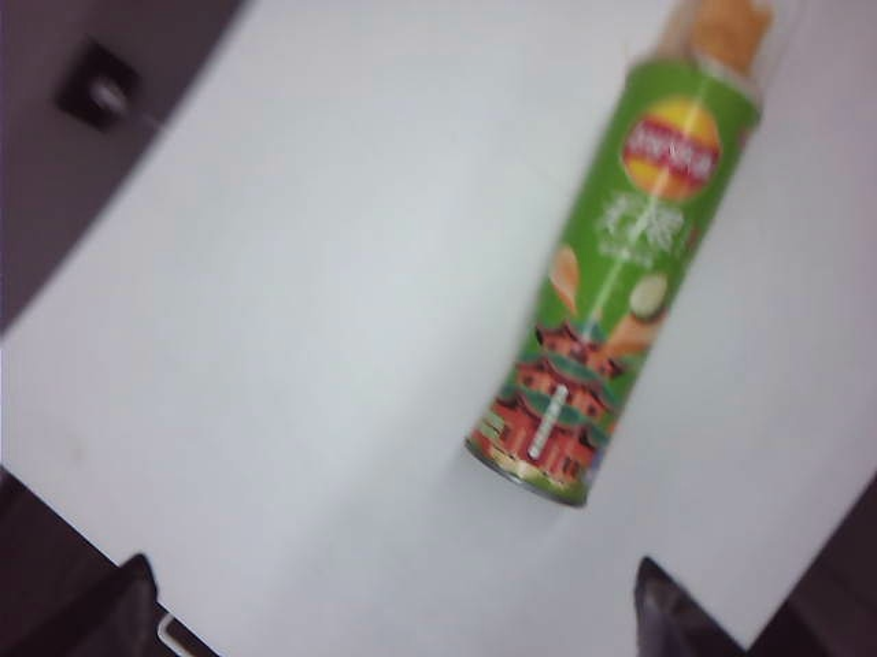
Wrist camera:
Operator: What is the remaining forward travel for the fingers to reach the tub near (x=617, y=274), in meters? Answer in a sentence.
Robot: To be level with the tub near (x=617, y=274), the gripper must still advance 0.20 m.
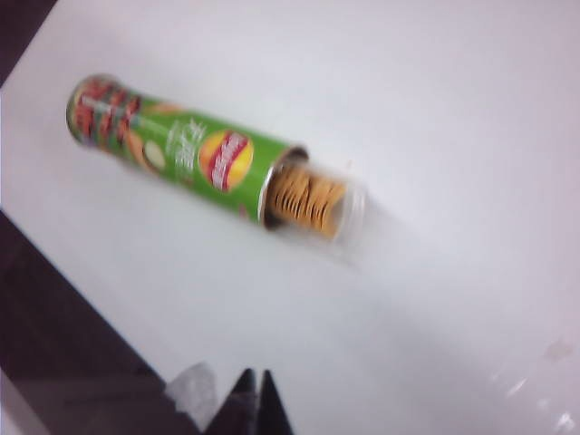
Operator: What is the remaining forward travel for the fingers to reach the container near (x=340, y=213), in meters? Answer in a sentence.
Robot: To be level with the container near (x=340, y=213), the gripper must still advance 0.19 m.
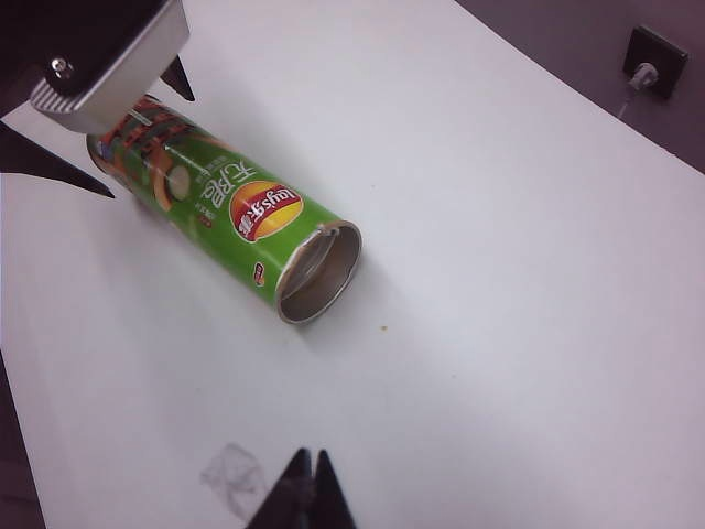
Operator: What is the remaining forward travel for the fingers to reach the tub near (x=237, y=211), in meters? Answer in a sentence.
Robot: To be level with the tub near (x=237, y=211), the gripper must still advance 0.20 m.
